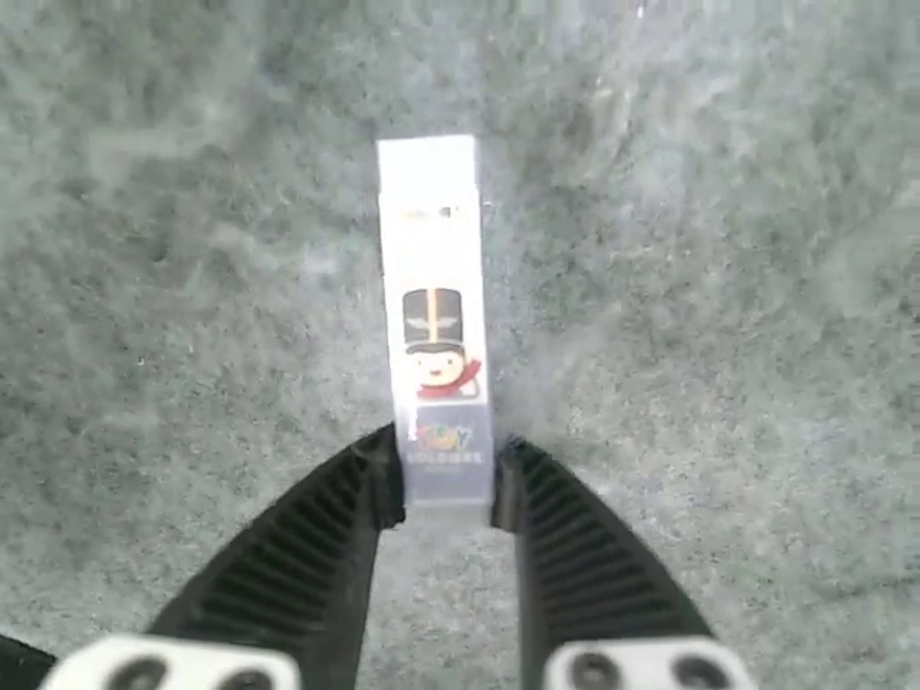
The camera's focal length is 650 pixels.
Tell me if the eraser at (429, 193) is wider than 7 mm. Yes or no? Yes
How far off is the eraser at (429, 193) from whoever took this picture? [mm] Roughly 114 mm.
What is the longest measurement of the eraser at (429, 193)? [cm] Roughly 6.9 cm.
